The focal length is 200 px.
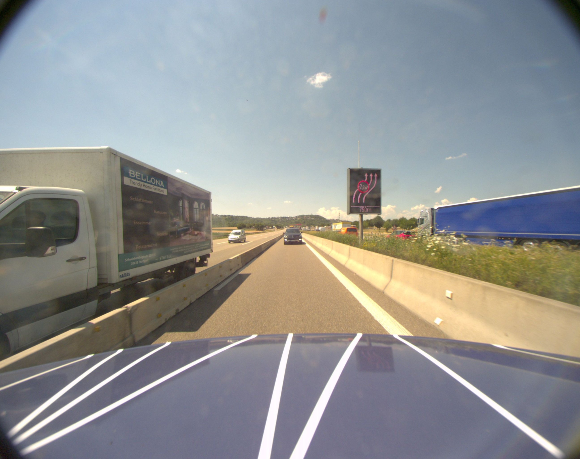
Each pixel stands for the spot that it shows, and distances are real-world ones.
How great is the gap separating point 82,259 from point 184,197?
9.96 feet

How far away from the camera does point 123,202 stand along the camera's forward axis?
11.8ft

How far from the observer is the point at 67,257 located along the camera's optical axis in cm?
259

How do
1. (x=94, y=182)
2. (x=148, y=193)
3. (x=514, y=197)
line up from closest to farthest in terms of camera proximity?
(x=94, y=182)
(x=148, y=193)
(x=514, y=197)

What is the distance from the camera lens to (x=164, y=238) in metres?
4.73

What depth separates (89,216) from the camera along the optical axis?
3227 mm

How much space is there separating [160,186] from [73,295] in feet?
8.65

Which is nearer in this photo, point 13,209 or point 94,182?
point 13,209

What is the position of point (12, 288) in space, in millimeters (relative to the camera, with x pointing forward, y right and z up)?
(2264, -3100, -632)

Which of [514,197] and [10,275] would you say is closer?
[10,275]

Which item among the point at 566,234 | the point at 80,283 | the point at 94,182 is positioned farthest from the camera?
the point at 566,234

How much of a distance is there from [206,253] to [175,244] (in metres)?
1.94

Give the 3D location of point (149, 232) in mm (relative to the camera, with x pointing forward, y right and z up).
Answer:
(4245, -2948, -9)

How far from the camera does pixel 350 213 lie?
35.8 ft

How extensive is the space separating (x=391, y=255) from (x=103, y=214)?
7.77 meters

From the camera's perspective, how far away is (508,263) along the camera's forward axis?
11.3ft

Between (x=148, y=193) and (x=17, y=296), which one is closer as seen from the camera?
(x=17, y=296)

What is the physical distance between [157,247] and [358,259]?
19.1ft

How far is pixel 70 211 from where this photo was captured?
2966mm

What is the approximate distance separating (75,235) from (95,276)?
29.1 inches

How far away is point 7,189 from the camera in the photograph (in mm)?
3533

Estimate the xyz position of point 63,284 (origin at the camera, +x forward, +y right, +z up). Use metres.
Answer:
(2.76, -3.08, -0.71)

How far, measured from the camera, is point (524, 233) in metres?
12.6
